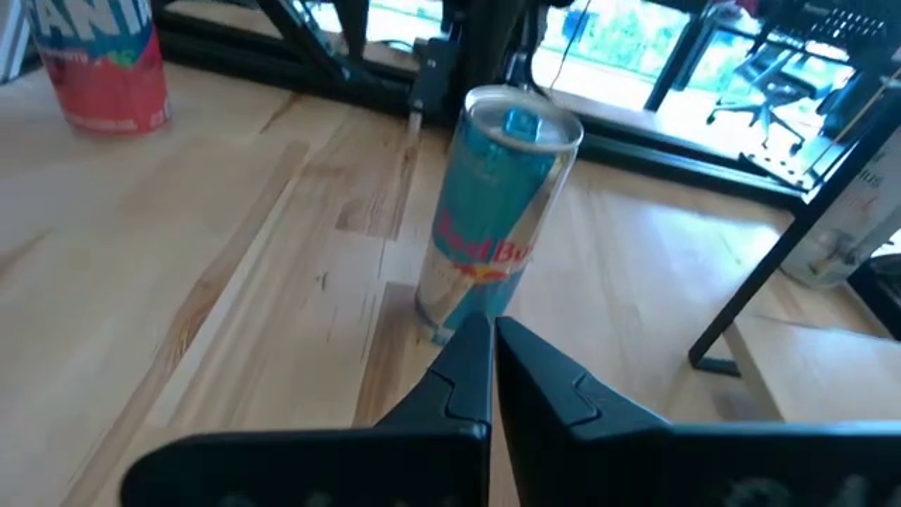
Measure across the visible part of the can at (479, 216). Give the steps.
Physical size ≈ 4.8 cm
Edges: (438, 204), (536, 234)
Size in pixels = √((536 − 438)² + (234 − 204)²) = 102 px
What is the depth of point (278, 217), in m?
0.31
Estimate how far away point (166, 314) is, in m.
0.24
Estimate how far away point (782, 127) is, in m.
3.13
